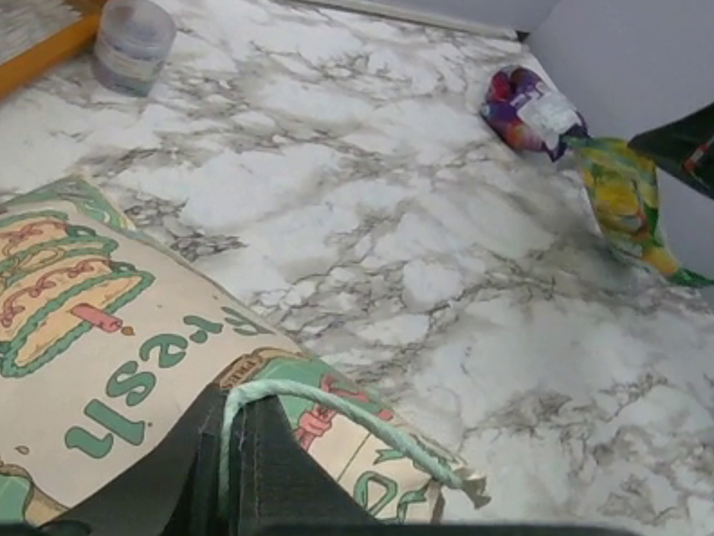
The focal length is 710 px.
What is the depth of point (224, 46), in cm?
67.0
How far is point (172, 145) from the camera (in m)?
0.57
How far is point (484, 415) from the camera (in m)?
0.55
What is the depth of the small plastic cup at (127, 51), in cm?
55.5
